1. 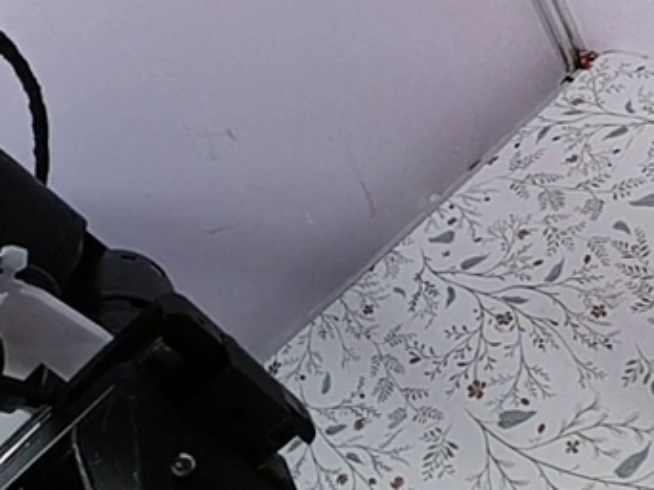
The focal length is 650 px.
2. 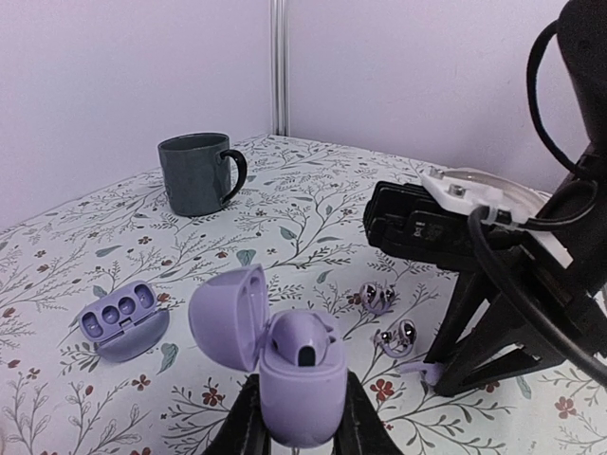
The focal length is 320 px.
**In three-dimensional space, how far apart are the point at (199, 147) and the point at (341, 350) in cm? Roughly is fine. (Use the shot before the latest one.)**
roughly 26 cm

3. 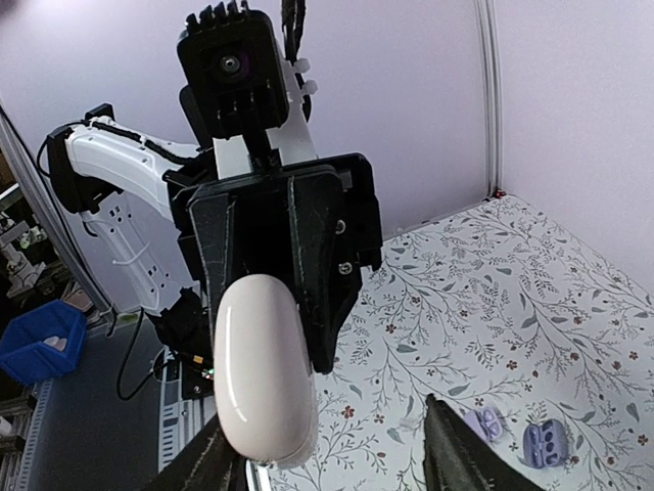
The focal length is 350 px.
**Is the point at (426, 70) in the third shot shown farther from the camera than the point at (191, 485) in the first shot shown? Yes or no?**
yes

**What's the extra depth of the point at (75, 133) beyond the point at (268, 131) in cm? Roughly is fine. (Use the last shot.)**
roughly 15 cm

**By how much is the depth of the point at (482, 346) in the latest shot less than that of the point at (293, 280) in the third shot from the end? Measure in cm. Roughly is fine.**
31 cm

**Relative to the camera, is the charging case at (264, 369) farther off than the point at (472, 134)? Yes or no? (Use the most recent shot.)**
no

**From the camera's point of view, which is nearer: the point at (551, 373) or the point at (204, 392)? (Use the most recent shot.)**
the point at (551, 373)

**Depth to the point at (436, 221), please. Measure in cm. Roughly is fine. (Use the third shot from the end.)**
roughly 74 cm

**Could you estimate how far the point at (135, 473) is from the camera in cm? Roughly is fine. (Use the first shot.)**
roughly 13 cm

